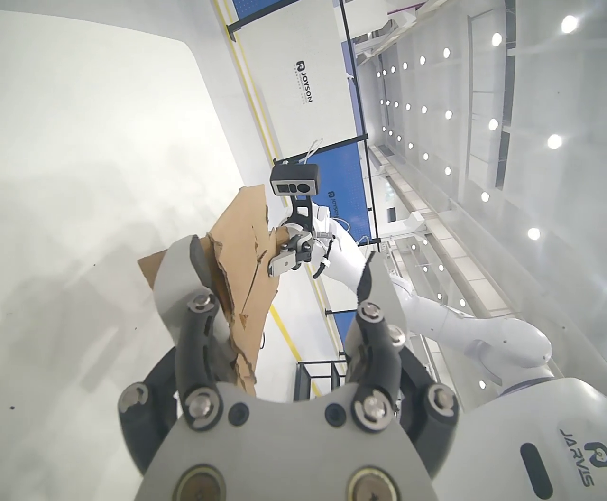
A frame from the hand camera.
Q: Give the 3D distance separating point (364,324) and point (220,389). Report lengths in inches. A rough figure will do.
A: 2 in.
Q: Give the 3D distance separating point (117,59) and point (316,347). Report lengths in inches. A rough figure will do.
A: 136 in.
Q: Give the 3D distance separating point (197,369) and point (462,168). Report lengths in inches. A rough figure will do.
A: 267 in.
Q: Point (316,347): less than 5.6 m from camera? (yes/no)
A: Yes.
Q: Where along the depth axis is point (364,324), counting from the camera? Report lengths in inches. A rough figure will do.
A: 3 in.
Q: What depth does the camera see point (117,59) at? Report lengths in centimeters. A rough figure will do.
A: 26 cm.
